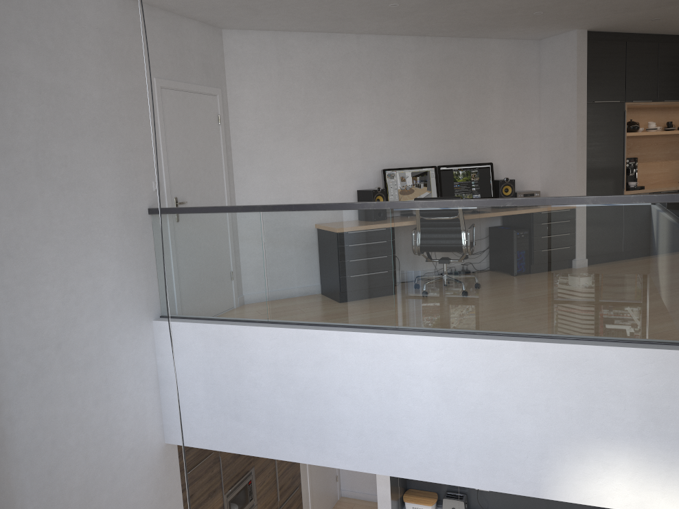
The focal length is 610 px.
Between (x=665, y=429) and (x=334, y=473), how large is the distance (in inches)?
222

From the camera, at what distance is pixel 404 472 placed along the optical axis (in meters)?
4.29

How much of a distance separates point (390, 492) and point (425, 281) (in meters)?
3.25

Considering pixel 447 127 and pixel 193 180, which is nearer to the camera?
pixel 193 180

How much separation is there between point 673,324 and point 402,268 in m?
1.68

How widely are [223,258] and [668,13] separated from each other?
16.9 feet

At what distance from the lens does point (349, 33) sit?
20.7 feet

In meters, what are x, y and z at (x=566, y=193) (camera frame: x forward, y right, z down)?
(7.16, 2.67, -0.72)

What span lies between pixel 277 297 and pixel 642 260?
248 cm

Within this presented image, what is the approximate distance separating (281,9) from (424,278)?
107 inches

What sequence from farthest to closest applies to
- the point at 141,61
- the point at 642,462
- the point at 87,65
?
the point at 141,61 → the point at 87,65 → the point at 642,462

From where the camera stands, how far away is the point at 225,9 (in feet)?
16.7

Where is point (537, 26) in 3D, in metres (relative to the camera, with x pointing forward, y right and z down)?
(6.47, 2.11, -2.43)

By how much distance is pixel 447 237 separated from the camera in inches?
158

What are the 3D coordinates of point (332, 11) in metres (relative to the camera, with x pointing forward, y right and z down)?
(5.36, -0.06, -2.15)

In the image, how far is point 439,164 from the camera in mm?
6944

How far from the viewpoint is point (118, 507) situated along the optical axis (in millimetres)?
4573

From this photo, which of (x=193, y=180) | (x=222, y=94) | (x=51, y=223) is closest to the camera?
(x=51, y=223)

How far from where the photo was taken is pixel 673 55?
7.36 m

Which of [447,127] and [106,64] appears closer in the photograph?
[106,64]

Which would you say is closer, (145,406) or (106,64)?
(106,64)

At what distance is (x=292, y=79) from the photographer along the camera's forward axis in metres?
6.15

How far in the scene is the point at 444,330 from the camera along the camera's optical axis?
13.5ft
